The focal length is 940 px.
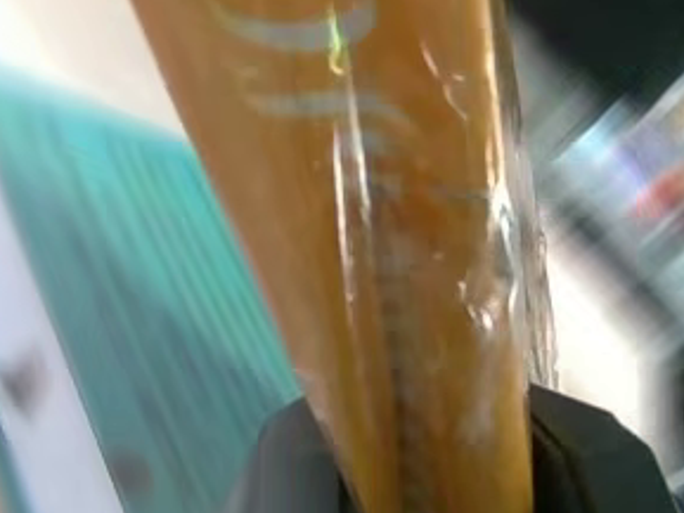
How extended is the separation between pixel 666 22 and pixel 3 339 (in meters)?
0.84

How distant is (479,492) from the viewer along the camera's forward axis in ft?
0.22

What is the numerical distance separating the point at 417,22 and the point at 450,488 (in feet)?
0.11

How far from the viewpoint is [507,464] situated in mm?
67

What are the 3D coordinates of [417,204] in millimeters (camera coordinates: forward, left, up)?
(65, -5, 3)

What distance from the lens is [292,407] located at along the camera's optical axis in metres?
0.07

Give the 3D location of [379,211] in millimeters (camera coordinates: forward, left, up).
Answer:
(65, -3, 3)

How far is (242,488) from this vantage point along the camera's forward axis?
0.217ft

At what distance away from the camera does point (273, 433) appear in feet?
0.23

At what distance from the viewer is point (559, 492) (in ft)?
0.23

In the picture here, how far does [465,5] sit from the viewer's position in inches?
2.64

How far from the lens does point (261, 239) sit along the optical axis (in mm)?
66

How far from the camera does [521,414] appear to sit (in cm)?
6.8

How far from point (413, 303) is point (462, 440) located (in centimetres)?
1.0

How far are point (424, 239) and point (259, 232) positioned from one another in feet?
0.04

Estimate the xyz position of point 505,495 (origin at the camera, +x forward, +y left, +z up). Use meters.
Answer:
(0.067, -0.012, -0.018)
